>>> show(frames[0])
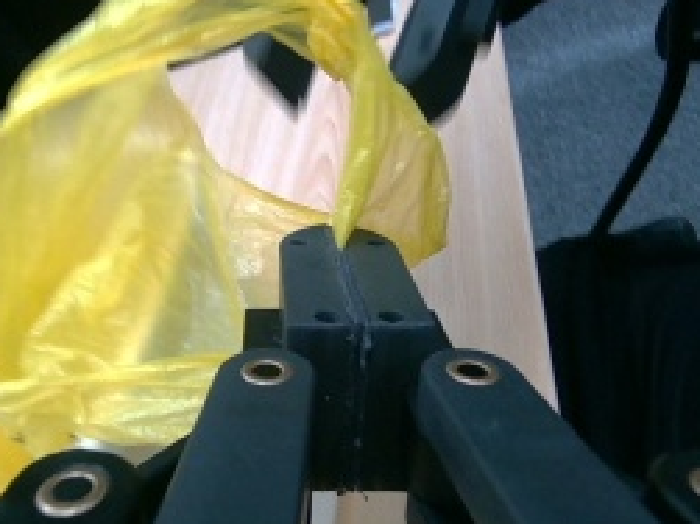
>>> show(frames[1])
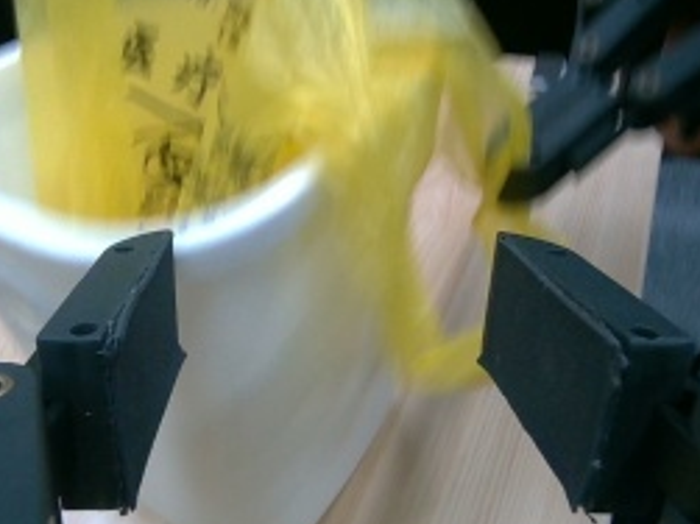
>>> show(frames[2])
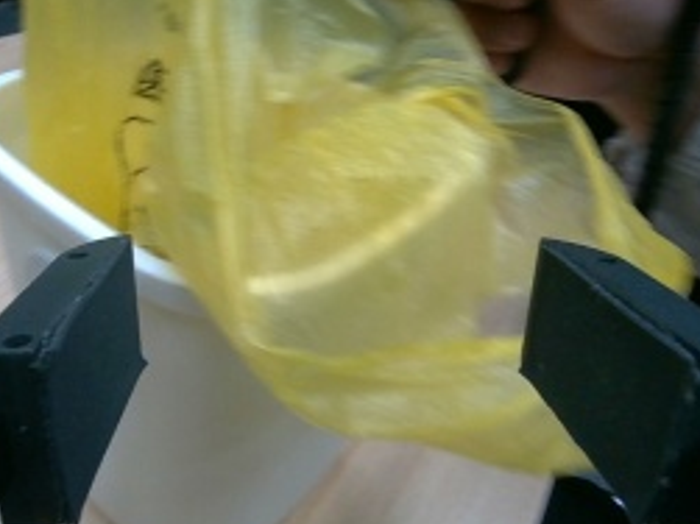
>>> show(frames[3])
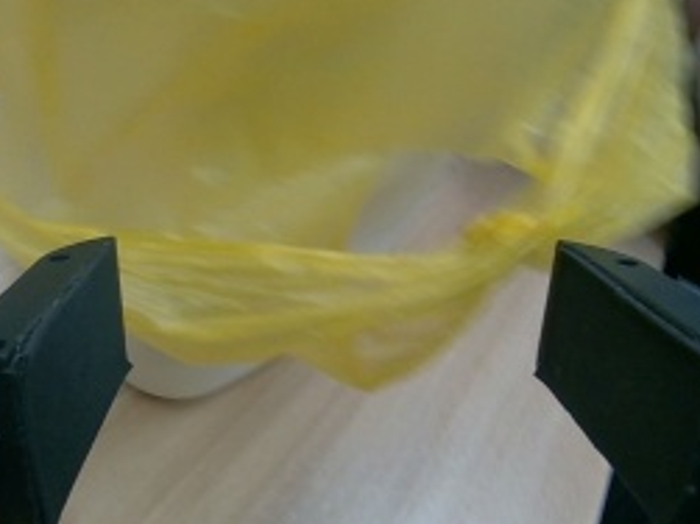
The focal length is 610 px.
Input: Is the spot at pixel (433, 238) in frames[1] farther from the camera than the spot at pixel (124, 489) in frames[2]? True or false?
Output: true
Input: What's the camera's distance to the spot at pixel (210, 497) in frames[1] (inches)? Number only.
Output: 7
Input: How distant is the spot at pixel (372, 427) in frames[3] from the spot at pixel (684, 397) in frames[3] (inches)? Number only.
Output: 5
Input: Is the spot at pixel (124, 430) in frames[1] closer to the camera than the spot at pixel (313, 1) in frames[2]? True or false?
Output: true
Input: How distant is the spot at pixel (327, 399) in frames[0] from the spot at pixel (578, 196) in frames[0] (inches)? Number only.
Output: 44
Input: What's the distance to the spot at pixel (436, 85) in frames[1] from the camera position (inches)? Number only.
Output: 6
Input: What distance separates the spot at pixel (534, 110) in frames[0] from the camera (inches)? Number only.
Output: 51
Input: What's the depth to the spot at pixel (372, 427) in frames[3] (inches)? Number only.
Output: 8
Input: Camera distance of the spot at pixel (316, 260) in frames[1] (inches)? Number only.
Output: 6
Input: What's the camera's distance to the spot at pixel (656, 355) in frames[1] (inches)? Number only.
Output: 3
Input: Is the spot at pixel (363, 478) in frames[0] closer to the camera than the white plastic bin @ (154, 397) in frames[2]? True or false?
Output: true
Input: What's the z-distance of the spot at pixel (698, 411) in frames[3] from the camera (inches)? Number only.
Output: 3
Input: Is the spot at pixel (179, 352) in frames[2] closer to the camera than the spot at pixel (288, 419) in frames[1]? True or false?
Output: true
